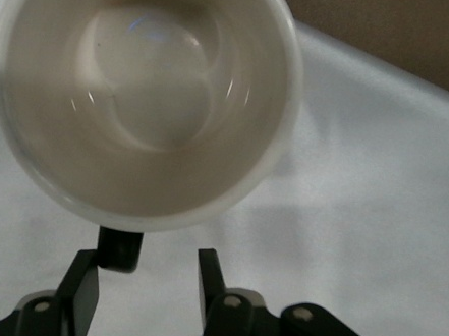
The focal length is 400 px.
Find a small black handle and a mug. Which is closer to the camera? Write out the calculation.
Small black handle: at (119, 250), depth ≈ 15.3 cm
Mug: at (147, 73), depth ≈ 19.9 cm
Compare the depths: 15.3 < 19.9
Closer to the camera: small black handle
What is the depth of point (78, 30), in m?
0.185
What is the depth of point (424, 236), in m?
0.211
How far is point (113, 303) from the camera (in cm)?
21.8
